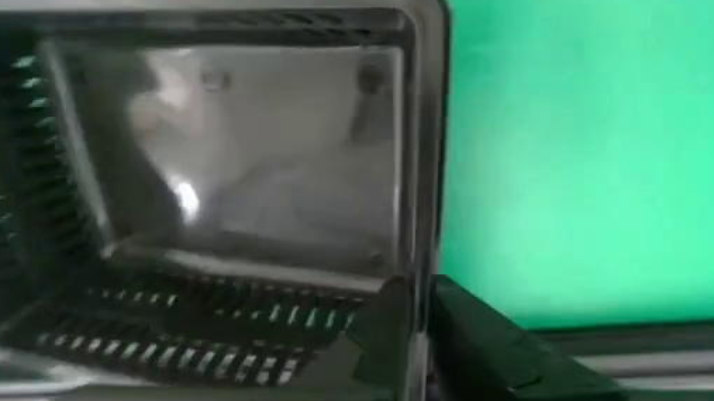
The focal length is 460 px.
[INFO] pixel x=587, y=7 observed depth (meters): 0.14
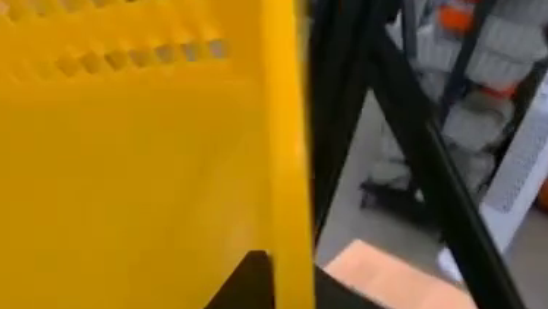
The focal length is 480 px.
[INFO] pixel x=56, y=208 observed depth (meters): 0.17
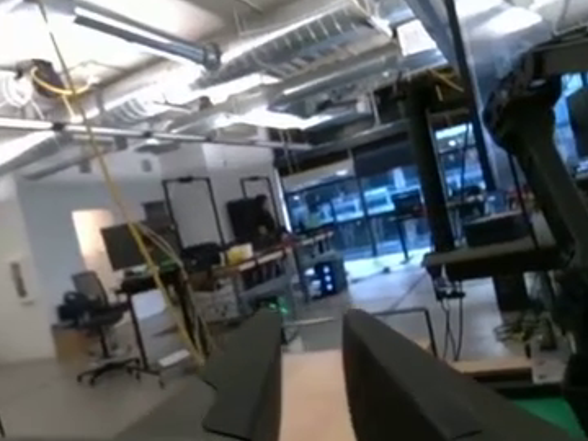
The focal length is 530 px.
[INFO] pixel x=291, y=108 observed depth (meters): 5.43
